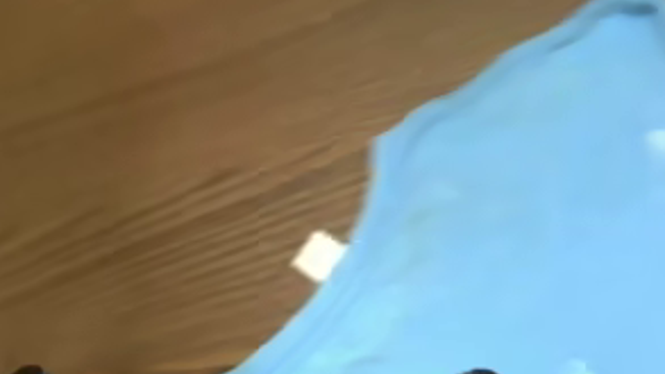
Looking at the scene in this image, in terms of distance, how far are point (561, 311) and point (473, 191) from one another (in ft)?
0.268

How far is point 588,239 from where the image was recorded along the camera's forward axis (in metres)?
0.411

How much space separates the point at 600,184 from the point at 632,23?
0.337 ft

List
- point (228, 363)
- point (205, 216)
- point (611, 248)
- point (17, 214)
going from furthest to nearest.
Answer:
point (17, 214) > point (205, 216) > point (228, 363) > point (611, 248)

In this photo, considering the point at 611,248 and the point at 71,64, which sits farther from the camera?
the point at 71,64

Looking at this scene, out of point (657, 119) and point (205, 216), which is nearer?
point (657, 119)

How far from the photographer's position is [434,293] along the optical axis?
1.396 ft

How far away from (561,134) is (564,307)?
9.8 centimetres

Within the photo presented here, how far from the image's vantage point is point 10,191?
0.554 m

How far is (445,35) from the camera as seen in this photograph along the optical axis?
48.1cm

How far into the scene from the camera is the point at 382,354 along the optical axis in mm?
423

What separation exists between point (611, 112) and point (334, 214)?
16.9 centimetres

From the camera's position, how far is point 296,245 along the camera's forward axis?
462 millimetres

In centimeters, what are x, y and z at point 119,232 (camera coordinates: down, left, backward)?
(3.2, 15.0, -50.8)

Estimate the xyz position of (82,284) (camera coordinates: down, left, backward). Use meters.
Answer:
(0.068, 0.174, -0.503)

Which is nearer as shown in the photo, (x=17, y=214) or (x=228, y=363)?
(x=228, y=363)

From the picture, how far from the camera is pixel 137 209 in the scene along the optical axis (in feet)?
1.673

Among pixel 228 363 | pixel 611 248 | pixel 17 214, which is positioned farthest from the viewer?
pixel 17 214

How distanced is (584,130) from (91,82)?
36.3 cm

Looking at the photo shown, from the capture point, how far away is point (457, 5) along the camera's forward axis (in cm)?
48.7

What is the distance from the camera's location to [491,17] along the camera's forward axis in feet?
1.561

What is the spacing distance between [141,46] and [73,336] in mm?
226

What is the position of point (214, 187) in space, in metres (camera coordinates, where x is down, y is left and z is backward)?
(0.000, 0.081, -0.497)
